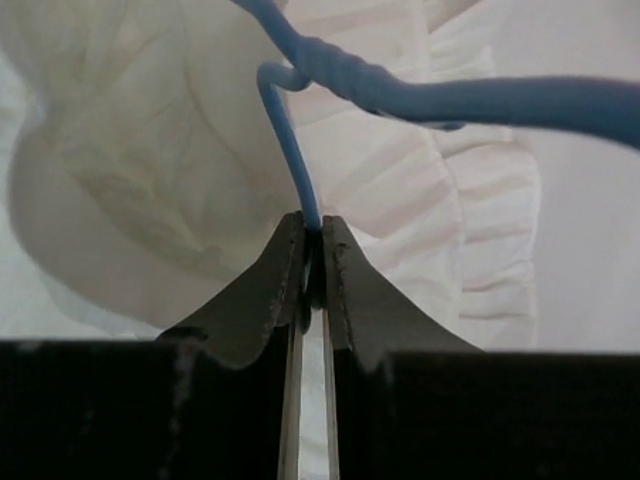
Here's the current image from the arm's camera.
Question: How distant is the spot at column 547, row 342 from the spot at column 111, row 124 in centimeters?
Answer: They're about 28 centimetres apart.

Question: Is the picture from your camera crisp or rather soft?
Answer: Rather soft and slightly blurry.

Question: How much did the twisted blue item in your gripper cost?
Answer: Can't tell from the photo.

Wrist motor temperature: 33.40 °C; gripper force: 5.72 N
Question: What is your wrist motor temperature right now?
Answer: 33.40 °C

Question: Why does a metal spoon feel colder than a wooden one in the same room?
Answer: Metal conducts heat away from your hand faster than wood does.

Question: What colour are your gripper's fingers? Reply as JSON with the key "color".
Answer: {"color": "black"}

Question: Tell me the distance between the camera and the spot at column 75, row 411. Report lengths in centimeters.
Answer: That's 4 centimetres.

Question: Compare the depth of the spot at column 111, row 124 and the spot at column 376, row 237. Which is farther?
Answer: Probably the spot at column 376, row 237.

